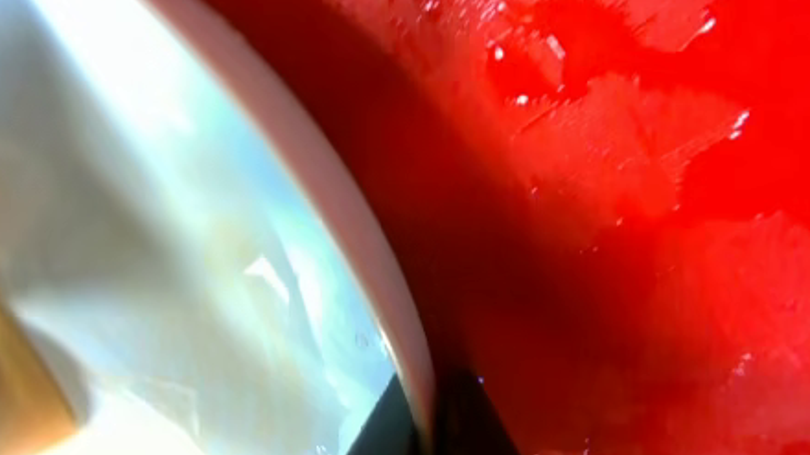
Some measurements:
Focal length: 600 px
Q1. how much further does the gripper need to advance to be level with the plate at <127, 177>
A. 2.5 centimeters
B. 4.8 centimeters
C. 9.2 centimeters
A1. A. 2.5 centimeters

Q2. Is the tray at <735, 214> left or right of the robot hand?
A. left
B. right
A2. B. right

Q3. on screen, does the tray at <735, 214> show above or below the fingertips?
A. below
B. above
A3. B. above

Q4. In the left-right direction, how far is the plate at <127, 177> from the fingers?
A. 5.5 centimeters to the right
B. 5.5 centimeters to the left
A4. B. 5.5 centimeters to the left

